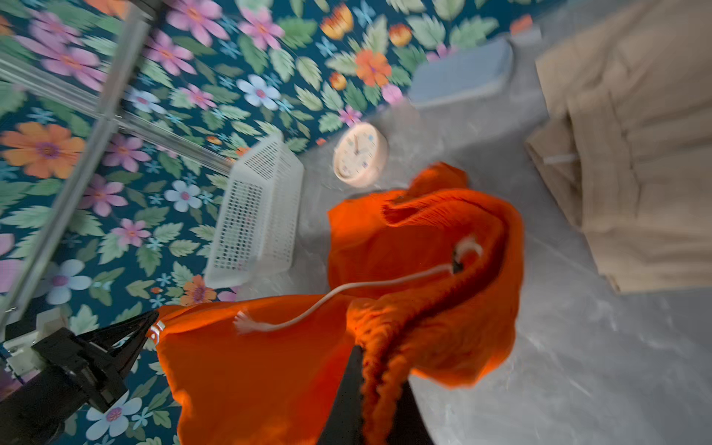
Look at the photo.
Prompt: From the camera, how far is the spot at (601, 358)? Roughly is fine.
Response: The camera is 0.24 m from the spot at (601, 358).

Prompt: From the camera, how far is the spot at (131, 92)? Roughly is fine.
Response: The camera is 0.58 m from the spot at (131, 92).

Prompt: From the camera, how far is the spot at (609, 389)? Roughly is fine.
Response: The camera is 0.23 m from the spot at (609, 389).

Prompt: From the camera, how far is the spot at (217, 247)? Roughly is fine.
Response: The camera is 0.67 m from the spot at (217, 247).

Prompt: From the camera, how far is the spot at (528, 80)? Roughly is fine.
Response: The camera is 0.37 m from the spot at (528, 80).

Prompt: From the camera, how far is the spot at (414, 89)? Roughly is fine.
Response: The camera is 0.46 m from the spot at (414, 89).

